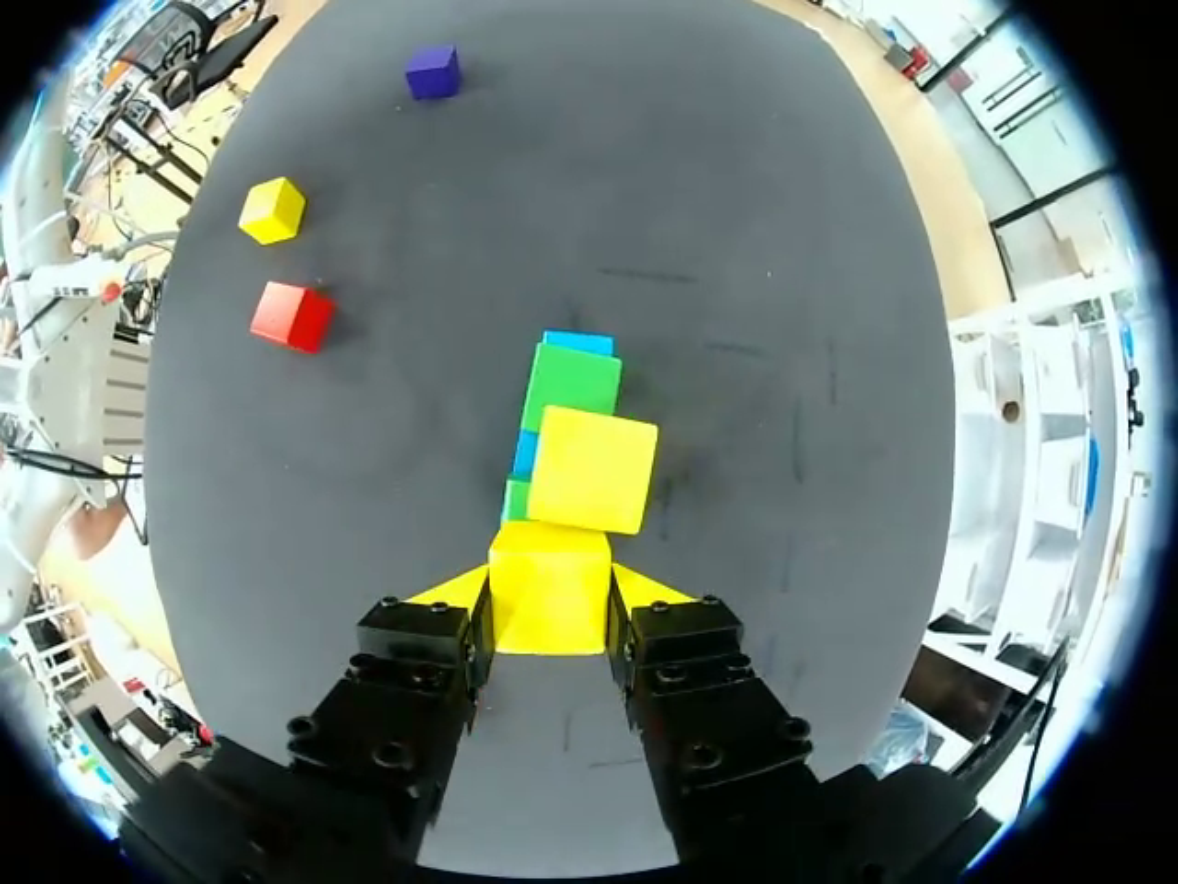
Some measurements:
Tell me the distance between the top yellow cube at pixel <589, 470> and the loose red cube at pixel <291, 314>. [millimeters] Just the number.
163
